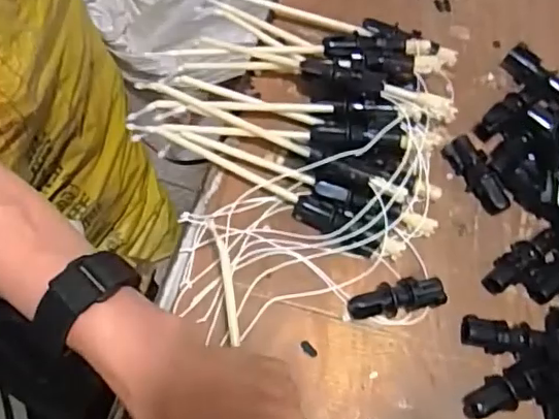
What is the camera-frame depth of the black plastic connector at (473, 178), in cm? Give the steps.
Edges: (453, 138), (503, 210)
Physical size across the view ≈ 6.9 cm
Apparent size = √((503 - 453)² + (210 - 138)²) = 88 px
Focal length ≈ 590 px
Depth = focal length × physical size / apparent size = 590 × 6.9 / 88 = 46.3 cm
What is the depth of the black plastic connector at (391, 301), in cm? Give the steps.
Edges: (346, 308), (443, 287)
Physical size across the view ≈ 7.1 cm
Apparent size = √((443 - 346)² + (308 - 287)²) = 99 px
Depth = focal length × physical size / apparent size = 590 × 7.1 / 99 = 42.3 cm
